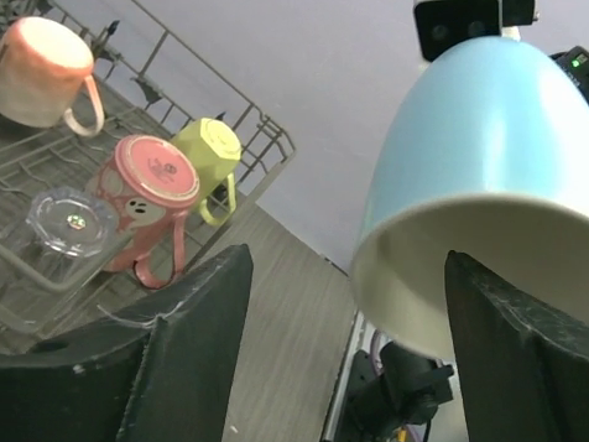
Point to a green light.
(576, 62)
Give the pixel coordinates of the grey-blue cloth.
Not in the image
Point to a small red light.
No small red light in this image
